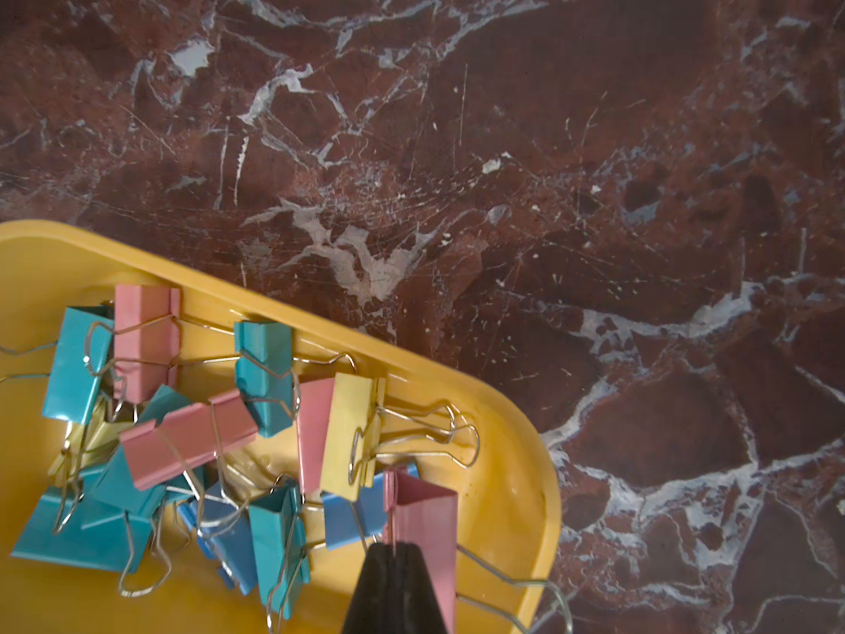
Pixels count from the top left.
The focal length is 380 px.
What's the actual width across the pink binder clip at column 202, row 431?
approximately 28 millimetres
From the camera, how far is the blue clip at column 262, row 340?
approximately 175 millimetres
Compute the depth of the pink binder clip at column 202, row 431 in camera coordinates.
approximately 171 millimetres
